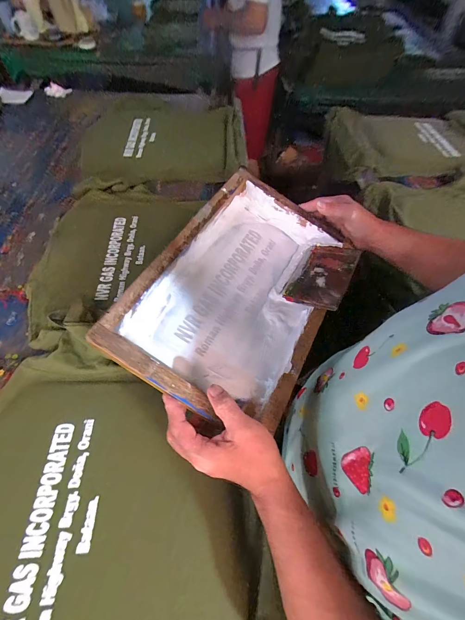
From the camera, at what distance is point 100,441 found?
17.84 inches

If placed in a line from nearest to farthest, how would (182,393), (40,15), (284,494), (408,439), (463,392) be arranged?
(463,392) → (408,439) → (284,494) → (182,393) → (40,15)

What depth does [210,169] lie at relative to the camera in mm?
1252

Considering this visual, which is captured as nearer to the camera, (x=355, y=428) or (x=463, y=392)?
(x=463, y=392)

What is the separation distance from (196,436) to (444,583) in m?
0.23

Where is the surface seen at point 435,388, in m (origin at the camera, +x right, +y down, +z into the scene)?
(0.175, 0.068, 0.241)

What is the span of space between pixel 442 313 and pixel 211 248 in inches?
14.28

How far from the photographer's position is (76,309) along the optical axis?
1.810 feet

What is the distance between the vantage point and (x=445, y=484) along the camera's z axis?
0.675 ft

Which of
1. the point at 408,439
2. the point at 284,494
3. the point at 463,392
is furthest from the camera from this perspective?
the point at 284,494

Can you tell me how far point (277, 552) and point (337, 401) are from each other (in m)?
0.18

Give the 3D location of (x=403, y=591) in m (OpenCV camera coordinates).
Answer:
(0.133, 0.218, 0.216)

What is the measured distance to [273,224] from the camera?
22.54 inches

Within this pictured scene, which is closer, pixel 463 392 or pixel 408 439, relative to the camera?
pixel 463 392

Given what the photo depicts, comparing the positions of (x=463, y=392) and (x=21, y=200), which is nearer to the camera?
(x=463, y=392)

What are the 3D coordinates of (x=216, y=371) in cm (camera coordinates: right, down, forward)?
(-2.5, 9.2, 42.1)

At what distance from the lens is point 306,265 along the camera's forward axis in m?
0.51

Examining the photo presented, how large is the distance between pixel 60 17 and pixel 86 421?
7.473ft

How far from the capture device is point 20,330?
0.57 metres

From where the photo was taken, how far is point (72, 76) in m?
1.71

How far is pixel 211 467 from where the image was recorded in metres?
0.31

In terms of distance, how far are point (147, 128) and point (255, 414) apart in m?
1.08

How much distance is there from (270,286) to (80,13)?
2186 millimetres
